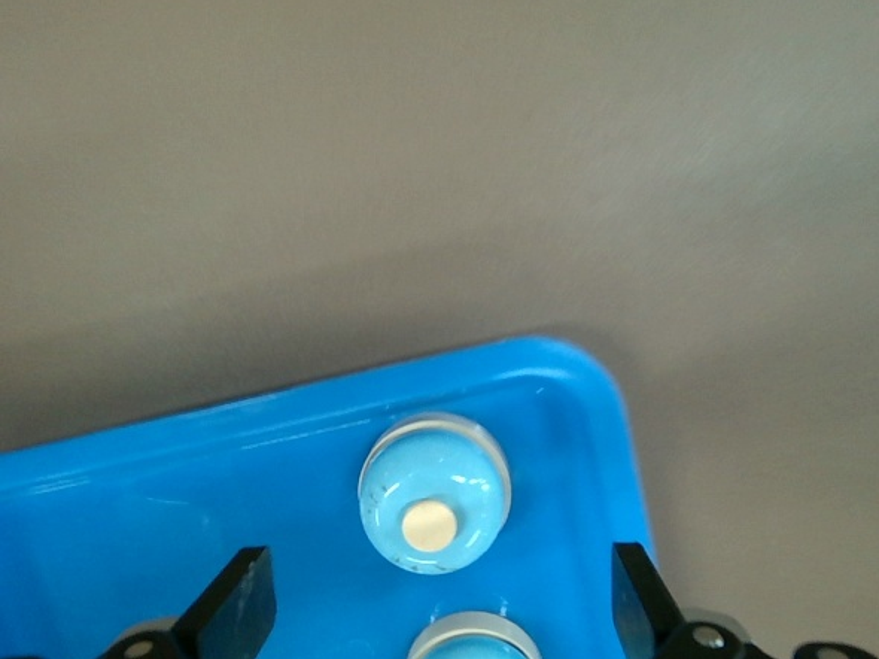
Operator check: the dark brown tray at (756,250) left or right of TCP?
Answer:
I can't spot any dark brown tray.
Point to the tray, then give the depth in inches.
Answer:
(178,492), 10.0 in
